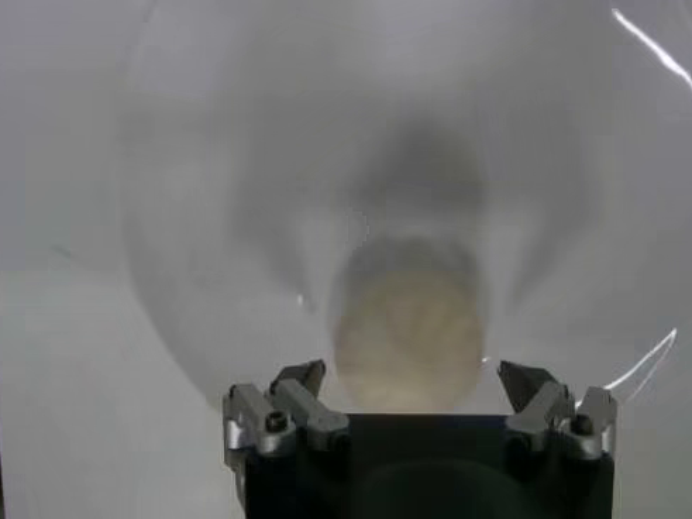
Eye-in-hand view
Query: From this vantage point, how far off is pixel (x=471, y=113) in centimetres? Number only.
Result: 24.8
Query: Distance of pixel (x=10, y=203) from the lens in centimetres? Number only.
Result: 26.9
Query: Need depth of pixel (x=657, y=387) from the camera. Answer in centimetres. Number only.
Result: 26.3
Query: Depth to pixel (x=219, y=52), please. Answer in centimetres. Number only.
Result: 24.4
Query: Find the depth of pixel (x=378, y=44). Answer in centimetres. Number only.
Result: 24.6
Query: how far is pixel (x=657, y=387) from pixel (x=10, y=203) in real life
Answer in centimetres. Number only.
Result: 38.3
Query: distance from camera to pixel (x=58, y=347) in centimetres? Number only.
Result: 27.5
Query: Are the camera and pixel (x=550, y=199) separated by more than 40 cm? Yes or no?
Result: No
